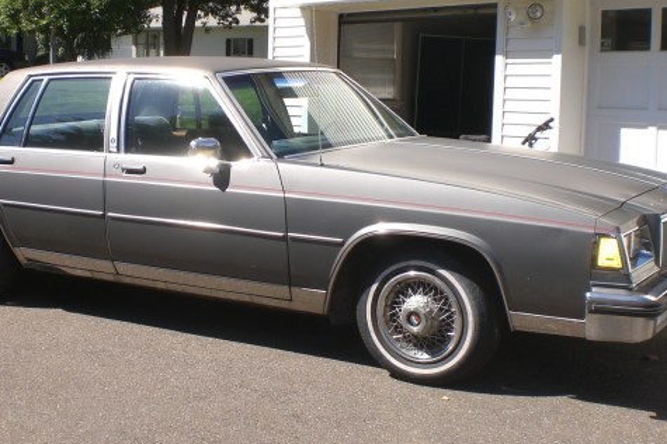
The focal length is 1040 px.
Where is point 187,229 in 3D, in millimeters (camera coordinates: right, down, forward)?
(-835, 44, 5890)

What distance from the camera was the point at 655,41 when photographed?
364 inches

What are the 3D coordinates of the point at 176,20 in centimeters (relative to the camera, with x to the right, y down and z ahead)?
(-465, -596, 3040)

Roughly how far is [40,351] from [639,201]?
11.1 ft

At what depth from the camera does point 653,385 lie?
5.52 metres

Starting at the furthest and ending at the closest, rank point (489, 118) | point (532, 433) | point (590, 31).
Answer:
point (489, 118), point (590, 31), point (532, 433)

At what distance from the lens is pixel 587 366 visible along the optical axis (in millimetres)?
5842

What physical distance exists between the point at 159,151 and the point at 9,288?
1719 millimetres

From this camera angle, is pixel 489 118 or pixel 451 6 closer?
pixel 451 6

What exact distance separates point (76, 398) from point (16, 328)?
1468 millimetres

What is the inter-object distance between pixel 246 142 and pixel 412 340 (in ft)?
4.72

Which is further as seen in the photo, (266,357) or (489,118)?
(489,118)

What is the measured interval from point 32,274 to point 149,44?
98.9 feet

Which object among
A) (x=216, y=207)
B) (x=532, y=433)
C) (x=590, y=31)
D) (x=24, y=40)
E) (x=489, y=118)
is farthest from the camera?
(x=24, y=40)

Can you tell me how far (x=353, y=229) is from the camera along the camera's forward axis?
539 centimetres

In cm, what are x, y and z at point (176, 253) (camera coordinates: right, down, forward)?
(-91, 18, 597)

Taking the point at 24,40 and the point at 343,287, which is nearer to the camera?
the point at 343,287

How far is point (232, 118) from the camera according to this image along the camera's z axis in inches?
230

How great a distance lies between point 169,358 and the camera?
5.78m

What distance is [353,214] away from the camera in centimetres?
539

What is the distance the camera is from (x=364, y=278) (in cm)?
559

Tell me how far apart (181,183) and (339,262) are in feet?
3.61

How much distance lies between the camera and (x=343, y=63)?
40.4 ft
